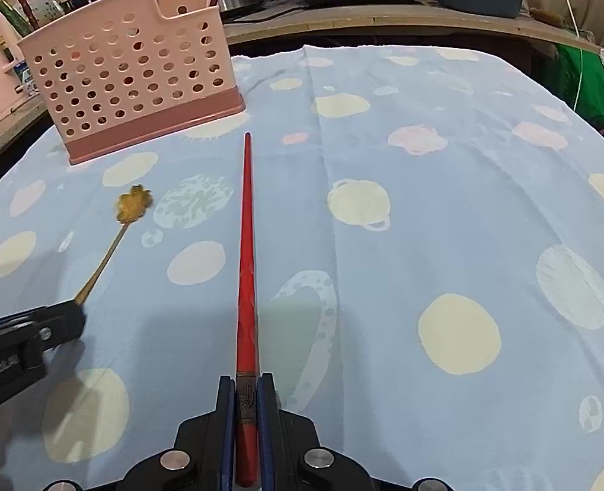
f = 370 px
Guess how far point (111,324) is from the lens.
That's 6.2 inches.
How far away does point (182,128) sit from the point where this was shot?
Somewhere near 12.2 inches.
Now find how far point (441,128) is from point (111,324).
Around 9.9 inches, point to point.
Tell me if point (174,335) is nearer to the camera than 8 inches. Answer yes or no.
yes
